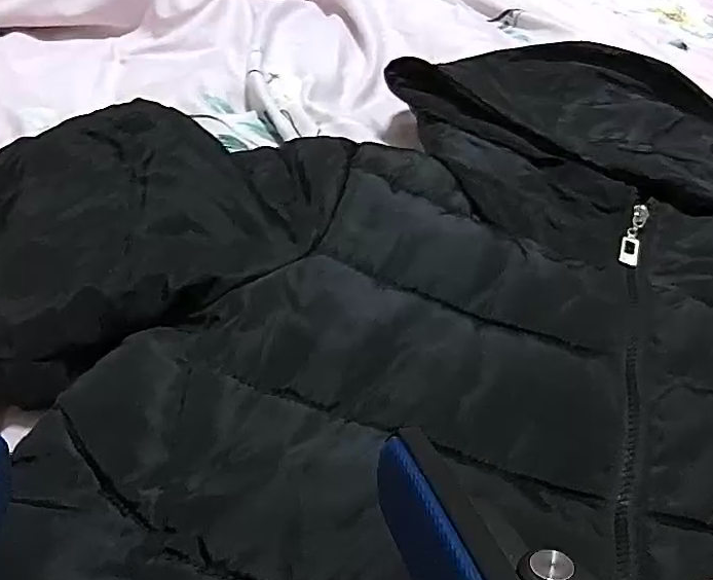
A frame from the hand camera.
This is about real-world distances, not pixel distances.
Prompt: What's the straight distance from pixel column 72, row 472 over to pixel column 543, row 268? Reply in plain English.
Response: Just about 23 centimetres.

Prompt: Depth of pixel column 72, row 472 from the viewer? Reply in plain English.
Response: I'd say 20 centimetres.

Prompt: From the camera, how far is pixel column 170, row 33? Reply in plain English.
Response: It's about 54 centimetres away.

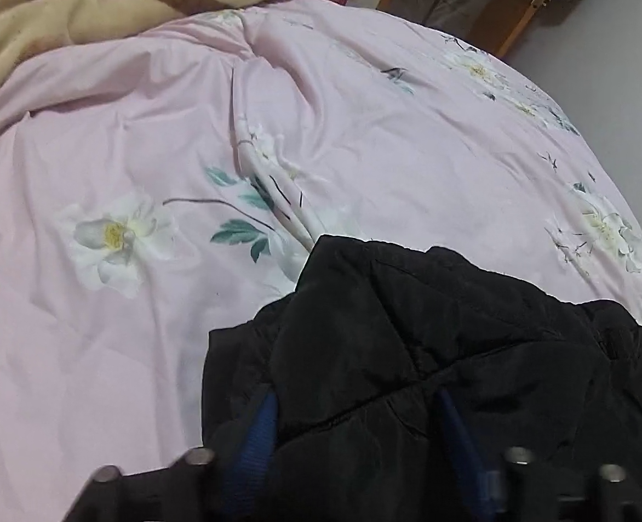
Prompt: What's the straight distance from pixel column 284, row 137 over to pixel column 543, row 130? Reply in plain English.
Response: Just about 59 centimetres.

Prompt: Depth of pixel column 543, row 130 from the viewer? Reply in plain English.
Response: I'd say 58 centimetres.

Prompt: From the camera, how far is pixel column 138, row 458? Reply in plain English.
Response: It's about 16 centimetres away.

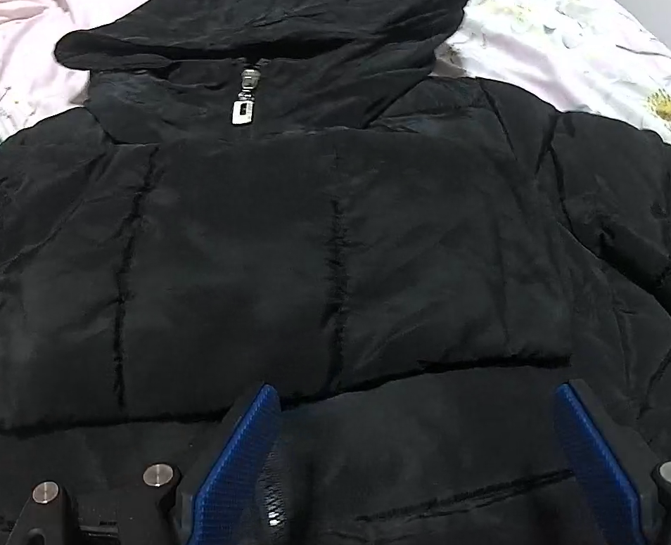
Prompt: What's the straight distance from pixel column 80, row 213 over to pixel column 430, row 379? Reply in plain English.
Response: Just about 18 centimetres.

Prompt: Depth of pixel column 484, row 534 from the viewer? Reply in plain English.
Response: I'd say 13 centimetres.

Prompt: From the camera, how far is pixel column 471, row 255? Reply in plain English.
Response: It's about 20 centimetres away.

